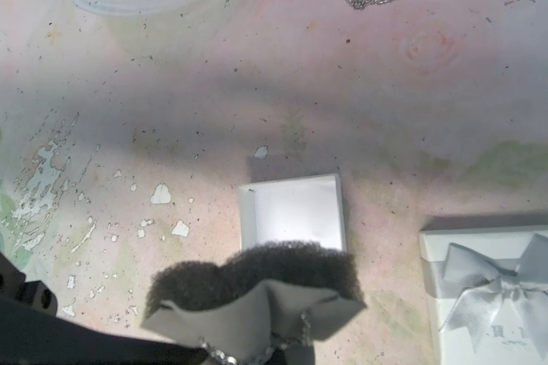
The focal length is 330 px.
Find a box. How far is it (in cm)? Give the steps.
Position in the image: (288, 208)
Endpoints: (240, 219), (342, 212)
Size in the image = √((342 − 240)² + (219 − 212)²) = 102 px
Real size ≈ 7.9 cm
Depth = focal length × real size ÷ size in the image = 330 × 7.9 ÷ 102 = 25.6 cm
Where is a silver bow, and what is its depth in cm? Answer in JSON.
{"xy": [497, 286], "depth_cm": 18.8}
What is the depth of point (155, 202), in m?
0.304
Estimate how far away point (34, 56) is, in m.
0.388
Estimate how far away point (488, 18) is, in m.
0.232
